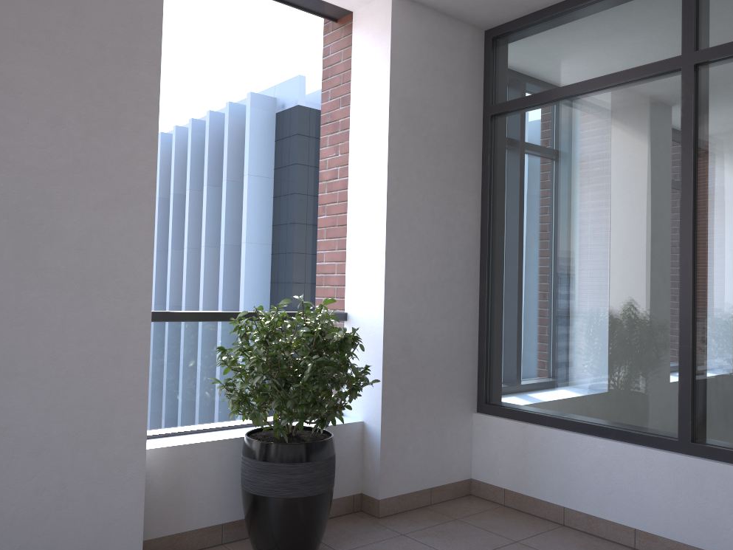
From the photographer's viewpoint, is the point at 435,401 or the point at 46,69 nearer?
the point at 46,69

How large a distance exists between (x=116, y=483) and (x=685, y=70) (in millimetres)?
3181

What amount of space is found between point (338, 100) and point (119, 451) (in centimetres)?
238

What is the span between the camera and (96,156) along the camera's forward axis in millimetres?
2620

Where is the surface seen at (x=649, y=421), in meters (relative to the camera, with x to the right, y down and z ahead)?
(1.40, 0.73, 3.25)

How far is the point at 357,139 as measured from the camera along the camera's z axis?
12.6 ft

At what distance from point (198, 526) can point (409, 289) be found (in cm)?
164

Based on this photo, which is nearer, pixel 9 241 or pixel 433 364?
pixel 9 241

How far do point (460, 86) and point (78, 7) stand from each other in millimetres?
2222

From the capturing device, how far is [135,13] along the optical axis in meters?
2.72

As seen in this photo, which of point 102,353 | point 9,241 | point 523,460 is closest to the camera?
point 9,241

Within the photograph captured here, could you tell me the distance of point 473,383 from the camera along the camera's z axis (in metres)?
4.05

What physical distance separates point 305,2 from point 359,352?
6.73 feet

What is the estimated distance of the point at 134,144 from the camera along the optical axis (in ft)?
8.92

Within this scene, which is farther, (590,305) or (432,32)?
(432,32)

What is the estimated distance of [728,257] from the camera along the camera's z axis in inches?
118

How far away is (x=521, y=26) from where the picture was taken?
12.9 feet

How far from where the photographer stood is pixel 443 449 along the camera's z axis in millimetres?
3874

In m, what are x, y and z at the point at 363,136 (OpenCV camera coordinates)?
(-0.02, -0.80, 3.79)

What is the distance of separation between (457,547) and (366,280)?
1460 millimetres

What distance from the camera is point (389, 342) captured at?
142 inches

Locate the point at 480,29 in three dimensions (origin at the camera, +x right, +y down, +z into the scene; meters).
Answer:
(0.72, -1.55, 4.12)

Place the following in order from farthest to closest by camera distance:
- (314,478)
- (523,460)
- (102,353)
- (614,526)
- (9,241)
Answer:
(523,460)
(614,526)
(314,478)
(102,353)
(9,241)
